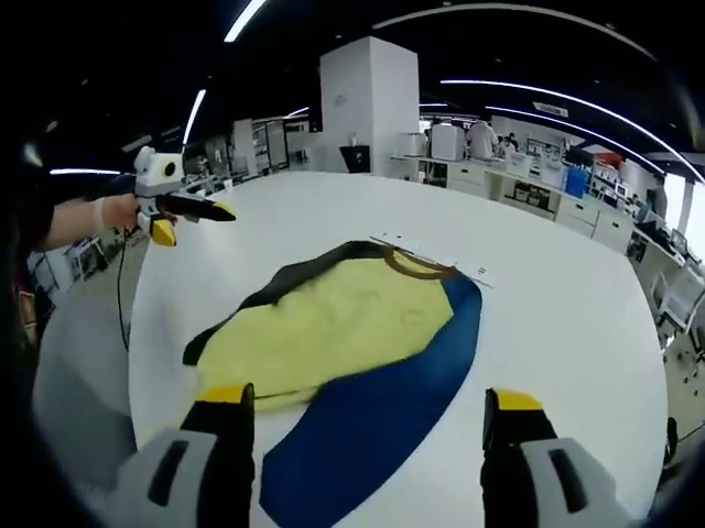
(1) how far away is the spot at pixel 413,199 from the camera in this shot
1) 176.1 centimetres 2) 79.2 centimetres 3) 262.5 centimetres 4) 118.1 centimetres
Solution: 2
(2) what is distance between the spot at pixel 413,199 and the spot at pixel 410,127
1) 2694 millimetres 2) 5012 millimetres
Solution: 1
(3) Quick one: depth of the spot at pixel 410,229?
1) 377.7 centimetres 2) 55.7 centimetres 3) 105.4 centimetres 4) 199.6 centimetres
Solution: 2
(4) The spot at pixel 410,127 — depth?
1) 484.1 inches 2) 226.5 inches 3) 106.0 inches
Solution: 3
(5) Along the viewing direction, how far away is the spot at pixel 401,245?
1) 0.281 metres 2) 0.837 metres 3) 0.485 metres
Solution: 3
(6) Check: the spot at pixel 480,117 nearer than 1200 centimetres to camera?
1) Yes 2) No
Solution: 1
